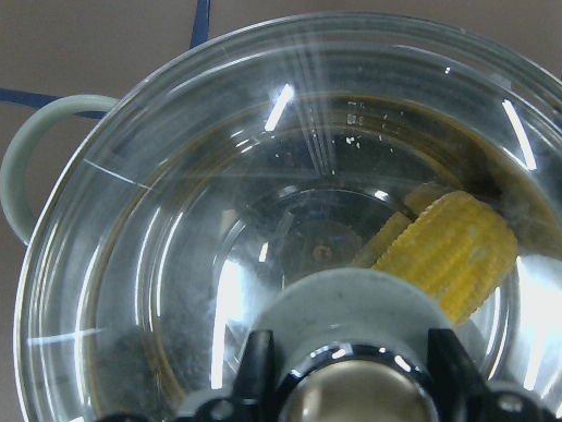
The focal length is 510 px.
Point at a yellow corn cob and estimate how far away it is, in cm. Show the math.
Pixel: (456, 253)
Edges: (413, 221), (492, 290)
Size in pixels = √((492 − 413)² + (290 − 221)²) = 105 px
Actual size ≈ 4.9 cm
Depth = focal length × actual size ÷ size in pixels = 510 × 4.9 ÷ 105 = 23.8 cm
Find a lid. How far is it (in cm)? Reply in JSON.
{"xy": [212, 218], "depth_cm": 26.3}
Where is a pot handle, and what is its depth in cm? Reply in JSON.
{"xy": [21, 218], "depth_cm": 20.1}
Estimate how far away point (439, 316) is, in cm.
15.9
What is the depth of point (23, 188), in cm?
20.7
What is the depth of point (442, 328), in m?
0.15
